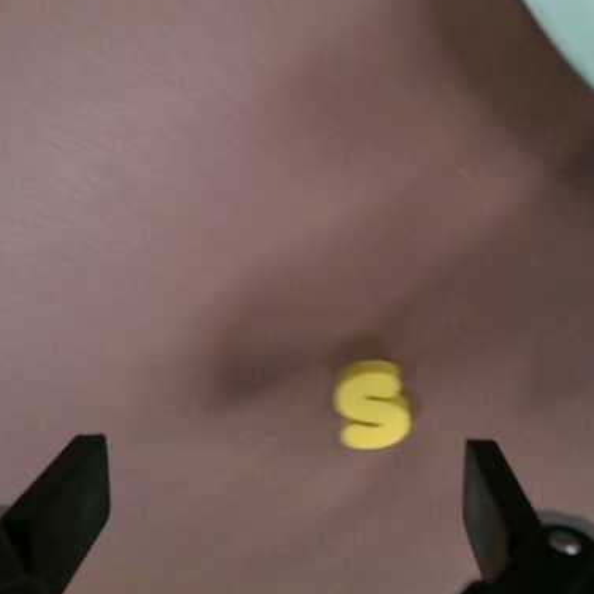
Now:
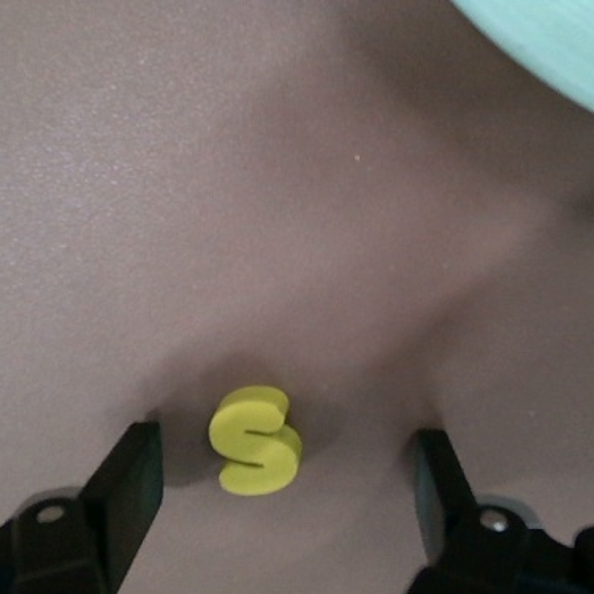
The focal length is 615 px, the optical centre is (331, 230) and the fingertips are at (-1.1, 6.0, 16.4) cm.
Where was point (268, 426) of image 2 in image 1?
[385, 392]
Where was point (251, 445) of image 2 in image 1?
[369, 408]
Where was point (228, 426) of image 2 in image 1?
[351, 393]
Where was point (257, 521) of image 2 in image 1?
[370, 474]
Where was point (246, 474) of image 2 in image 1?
[364, 432]
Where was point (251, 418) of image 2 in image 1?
[370, 387]
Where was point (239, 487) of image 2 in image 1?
[358, 442]
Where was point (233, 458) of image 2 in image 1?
[354, 419]
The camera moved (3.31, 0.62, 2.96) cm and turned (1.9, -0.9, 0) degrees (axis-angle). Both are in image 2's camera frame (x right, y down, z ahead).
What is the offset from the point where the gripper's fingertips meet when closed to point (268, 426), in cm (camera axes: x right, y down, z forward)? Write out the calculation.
Match in image 1: (385, 392)
Lens distortion: small
Without the rotation = (385, 392) rotated by (-1.9, 0.9, 0) degrees = (395, 414)
Disparity in x = 395 - 268 = 127 px
Pixels from centre = 395 - 331 = 64 px
Depth = (focal length * move right - pixels from centre * move ahead) / disparity = (615 * 3.31 - 64 * 2.96) / 127 = (2035.65 - 189.44) / 127 = 1846.21 / 127 = 14.5 cm
Right of the camera = (x - centre x) * depth / focal length = (268 - 331) * 14.5 / 615 = -1.5 cm
Down from the camera = (y - centre y) * depth / focal length = (426 - 230) * 14.5 / 615 = 4.6 cm
From the fingertips = (right, down, depth) - fingertips = (-1.5, 4.6, 14.5) - (-1.1, 6.0, 16.4) = (-0.4, -1.4, -1.9) cm
Would closing now pinch that exact spot? maybe
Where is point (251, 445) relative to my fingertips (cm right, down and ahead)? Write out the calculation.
Match in image 1: (369, 408)
Lens distortion: small
Without the rotation = (369, 408) rotated by (-1.9, 0.9, 0) degrees = (379, 431)
Disparity in x = 379 - 251 = 128 px
Pixels from centre = 379 - 331 = 48 px
Depth = (focal length * move right - pixels from centre * move ahead) / disparity = (615 * 3.31 - 48 * 2.96) / 128 = (2035.65 - 142.08) / 128 = 1893.57 / 128 = 14.8 cm
Right of the camera = (x - centre x) * depth / focal length = (251 - 331) * 14.8 / 615 = -1.9 cm
Down from the camera = (y - centre y) * depth / focal length = (445 - 230) * 14.8 / 615 = 5.2 cm
From the fingertips = (right, down, depth) - fingertips = (-1.9, 5.2, 14.8) - (-1.1, 6.0, 16.4) = (-0.8, -0.8, -1.6) cm
Would closing now pinch that exact spot? yes
